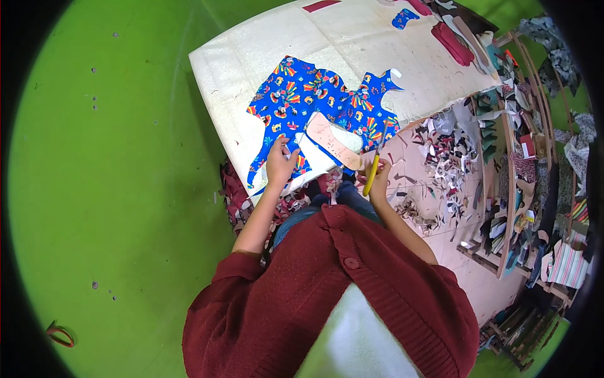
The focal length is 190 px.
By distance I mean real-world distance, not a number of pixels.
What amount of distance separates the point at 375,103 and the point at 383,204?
0.280 metres

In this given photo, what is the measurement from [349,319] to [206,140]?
1.031 m

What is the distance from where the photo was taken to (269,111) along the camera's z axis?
0.487 m

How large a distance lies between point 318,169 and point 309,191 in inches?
28.72

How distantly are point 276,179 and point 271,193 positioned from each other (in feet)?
0.109

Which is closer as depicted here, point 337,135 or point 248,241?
point 248,241

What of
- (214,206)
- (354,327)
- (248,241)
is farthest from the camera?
(214,206)

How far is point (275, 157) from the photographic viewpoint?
433 millimetres

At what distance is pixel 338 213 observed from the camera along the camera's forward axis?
0.361 metres

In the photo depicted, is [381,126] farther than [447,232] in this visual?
No

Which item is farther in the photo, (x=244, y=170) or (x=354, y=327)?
(x=244, y=170)

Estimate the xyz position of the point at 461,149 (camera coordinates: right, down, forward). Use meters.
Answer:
(1.200, -0.294, 1.130)

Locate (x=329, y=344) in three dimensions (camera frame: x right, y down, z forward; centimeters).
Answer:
(2.1, 14.7, 13.6)

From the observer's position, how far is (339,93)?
47.8cm

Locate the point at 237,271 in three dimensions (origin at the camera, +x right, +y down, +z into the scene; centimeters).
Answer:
(-12.0, 14.6, 29.9)

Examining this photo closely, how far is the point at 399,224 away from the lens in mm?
388

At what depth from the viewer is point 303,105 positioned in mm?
486

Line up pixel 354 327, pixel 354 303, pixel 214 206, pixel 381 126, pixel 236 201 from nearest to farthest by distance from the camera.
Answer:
pixel 354 327, pixel 354 303, pixel 381 126, pixel 214 206, pixel 236 201

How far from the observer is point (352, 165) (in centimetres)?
48.3

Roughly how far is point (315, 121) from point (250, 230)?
31.3 centimetres

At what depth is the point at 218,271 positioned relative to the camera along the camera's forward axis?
1.003 feet

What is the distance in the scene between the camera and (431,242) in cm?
126.1

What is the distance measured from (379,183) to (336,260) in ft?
0.853
